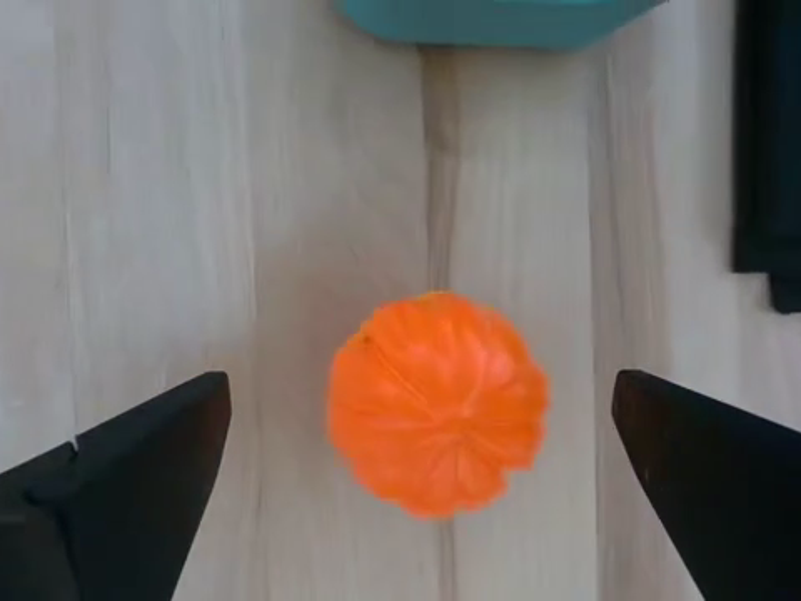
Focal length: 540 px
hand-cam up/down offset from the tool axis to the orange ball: up 0.002 meters
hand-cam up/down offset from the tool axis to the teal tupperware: up 0.074 meters
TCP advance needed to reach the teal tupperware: 0.043 meters
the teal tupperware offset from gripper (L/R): right 0.025 meters
